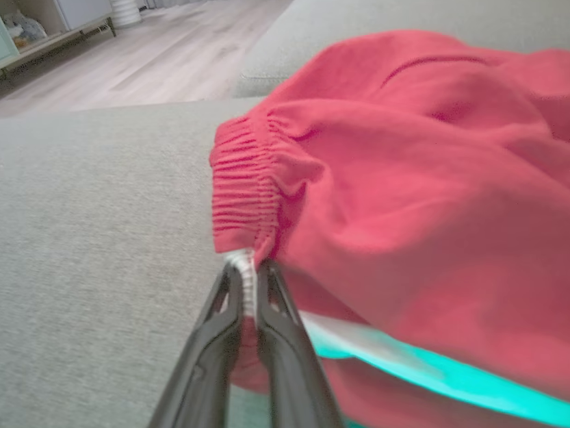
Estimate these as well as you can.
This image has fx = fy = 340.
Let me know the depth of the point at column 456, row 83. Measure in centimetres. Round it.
about 11 centimetres

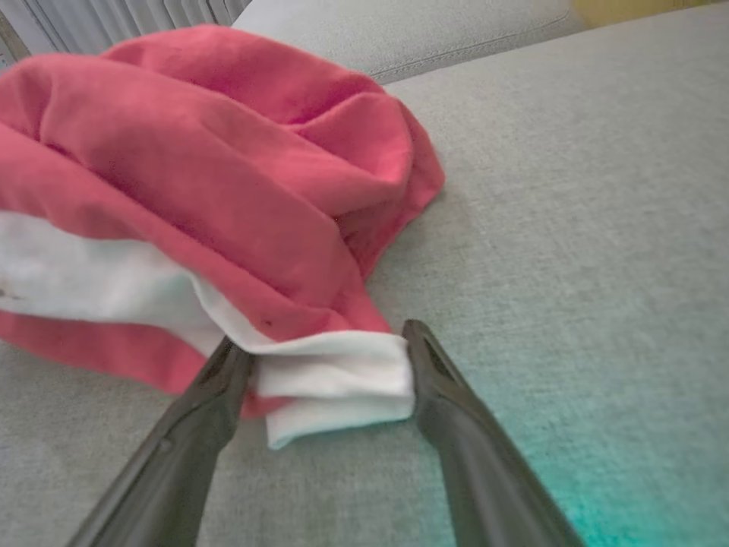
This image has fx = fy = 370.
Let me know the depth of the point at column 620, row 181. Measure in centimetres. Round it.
about 14 centimetres

